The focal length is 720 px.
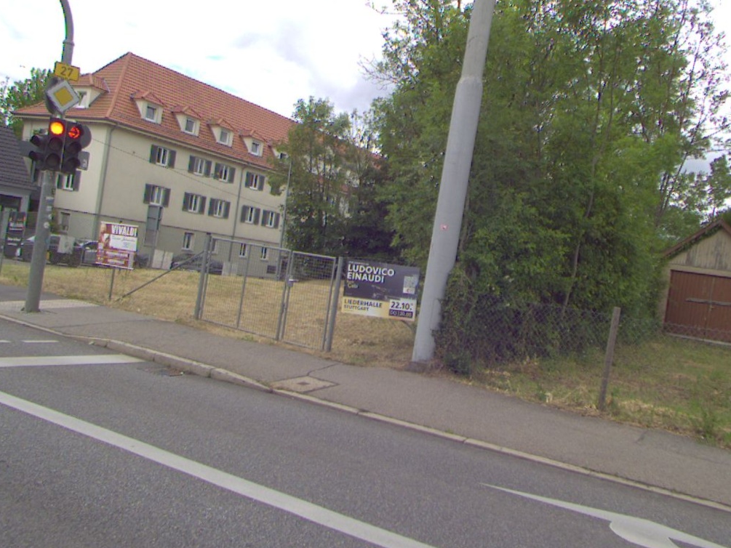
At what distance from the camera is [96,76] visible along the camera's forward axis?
2169 inches

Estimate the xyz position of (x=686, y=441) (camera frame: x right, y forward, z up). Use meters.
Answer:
(3.66, 8.08, -1.84)

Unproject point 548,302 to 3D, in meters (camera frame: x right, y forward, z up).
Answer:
(3.38, 13.20, -0.51)

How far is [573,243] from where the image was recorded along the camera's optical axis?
1296 cm

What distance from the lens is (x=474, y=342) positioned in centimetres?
1105

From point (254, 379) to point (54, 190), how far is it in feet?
159

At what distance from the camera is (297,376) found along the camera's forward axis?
369 inches

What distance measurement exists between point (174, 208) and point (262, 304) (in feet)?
132

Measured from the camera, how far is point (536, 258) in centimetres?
1143

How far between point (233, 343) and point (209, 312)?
383 centimetres

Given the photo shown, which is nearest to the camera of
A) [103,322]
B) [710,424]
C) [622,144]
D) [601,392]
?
[710,424]

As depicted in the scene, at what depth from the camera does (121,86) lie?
173 ft

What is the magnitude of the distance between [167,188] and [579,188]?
4697 centimetres

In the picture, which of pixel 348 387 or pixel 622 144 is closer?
pixel 348 387

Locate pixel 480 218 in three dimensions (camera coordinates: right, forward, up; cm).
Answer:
(177, 1102, 83)

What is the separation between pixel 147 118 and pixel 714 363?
1801 inches

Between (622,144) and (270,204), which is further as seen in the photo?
(270,204)

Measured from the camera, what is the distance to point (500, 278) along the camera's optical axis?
36.1 feet

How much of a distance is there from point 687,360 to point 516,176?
21.7 feet

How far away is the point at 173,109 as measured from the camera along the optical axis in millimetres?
56622

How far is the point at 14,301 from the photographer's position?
13560 millimetres

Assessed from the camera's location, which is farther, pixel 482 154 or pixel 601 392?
pixel 482 154

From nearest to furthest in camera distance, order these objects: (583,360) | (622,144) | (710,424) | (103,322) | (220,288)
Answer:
(710,424)
(103,322)
(583,360)
(622,144)
(220,288)
